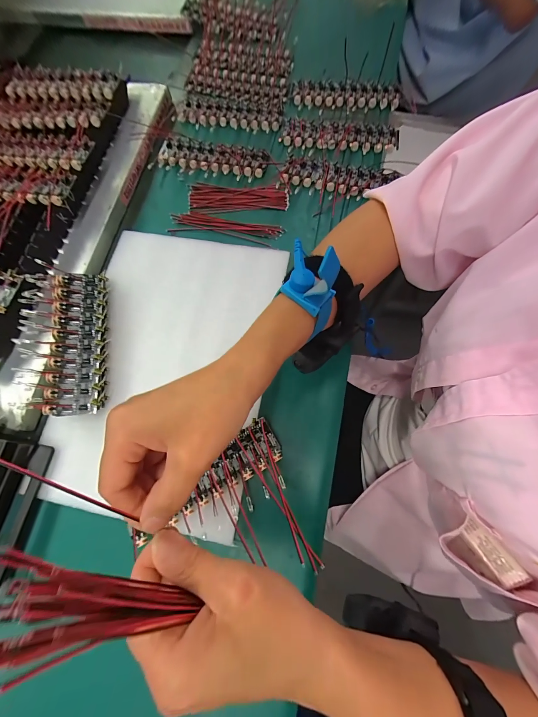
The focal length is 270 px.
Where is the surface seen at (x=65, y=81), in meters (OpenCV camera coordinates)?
(-0.282, -0.386, 0.377)

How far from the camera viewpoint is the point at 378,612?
198 mm

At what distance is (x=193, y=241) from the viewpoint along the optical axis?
340 millimetres

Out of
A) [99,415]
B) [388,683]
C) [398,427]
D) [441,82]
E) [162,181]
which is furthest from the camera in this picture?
[441,82]

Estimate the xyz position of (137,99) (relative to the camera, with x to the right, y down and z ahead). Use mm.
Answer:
(-199, -392, 411)

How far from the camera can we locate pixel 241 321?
12.38 inches

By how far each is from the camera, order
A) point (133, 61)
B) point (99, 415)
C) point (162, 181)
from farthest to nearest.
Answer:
point (133, 61), point (162, 181), point (99, 415)

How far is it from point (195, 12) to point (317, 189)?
1.385ft

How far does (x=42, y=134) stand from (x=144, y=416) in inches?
17.44

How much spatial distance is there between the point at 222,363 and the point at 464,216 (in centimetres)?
19.4

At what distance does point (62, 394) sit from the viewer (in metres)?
0.269

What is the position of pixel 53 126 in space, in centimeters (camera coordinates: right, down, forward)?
(-28.0, -30.2, 35.3)

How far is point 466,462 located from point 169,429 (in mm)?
188

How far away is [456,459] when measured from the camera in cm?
18.7

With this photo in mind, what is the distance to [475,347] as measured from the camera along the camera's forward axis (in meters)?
0.190

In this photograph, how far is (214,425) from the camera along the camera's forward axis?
13.6 cm

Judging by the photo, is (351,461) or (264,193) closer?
(264,193)

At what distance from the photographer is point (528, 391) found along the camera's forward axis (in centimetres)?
16.2

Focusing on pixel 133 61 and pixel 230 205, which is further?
pixel 133 61

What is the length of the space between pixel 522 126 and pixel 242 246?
25.3 centimetres

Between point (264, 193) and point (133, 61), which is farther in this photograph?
point (133, 61)

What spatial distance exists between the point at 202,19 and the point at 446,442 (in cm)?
74.3

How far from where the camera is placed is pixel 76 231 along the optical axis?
350 mm
